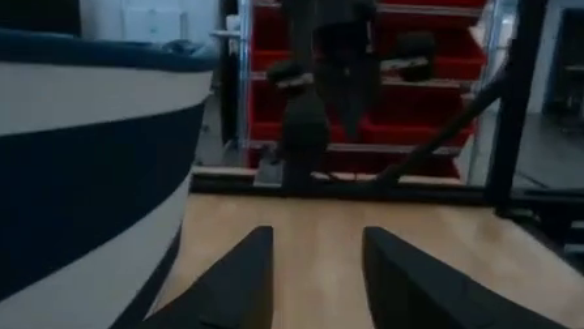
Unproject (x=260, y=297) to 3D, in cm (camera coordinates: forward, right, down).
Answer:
(7.5, -0.6, 2.4)

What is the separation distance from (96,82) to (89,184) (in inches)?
2.02

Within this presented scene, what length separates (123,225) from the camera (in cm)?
25.5

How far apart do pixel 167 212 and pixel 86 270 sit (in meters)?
0.106

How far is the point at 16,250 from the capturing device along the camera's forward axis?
17.1 centimetres

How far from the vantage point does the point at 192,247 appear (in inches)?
21.79

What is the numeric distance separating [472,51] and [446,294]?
2.264 metres

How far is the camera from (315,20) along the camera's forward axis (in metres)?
0.475

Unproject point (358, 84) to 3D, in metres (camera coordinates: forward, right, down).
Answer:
(0.459, 0.071, -0.086)

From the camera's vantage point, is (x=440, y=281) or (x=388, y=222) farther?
(x=388, y=222)

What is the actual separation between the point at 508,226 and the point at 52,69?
70.0cm

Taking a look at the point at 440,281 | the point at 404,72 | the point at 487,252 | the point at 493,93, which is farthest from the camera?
the point at 493,93

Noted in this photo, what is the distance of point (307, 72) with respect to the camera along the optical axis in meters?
0.497

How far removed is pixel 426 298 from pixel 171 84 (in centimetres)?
24.0

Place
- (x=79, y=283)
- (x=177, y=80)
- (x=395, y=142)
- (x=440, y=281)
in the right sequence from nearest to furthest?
(x=440, y=281) < (x=79, y=283) < (x=177, y=80) < (x=395, y=142)

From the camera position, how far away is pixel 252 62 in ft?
6.820

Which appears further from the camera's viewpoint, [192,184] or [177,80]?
[192,184]

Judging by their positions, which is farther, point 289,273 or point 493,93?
point 493,93

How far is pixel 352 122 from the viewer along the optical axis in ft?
1.502

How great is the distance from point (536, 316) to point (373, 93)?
0.423 metres

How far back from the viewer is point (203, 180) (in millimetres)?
797

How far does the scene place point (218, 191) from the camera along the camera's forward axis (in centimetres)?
77.5

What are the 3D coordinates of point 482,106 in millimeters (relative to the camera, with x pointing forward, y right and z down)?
(724, 324, -98)
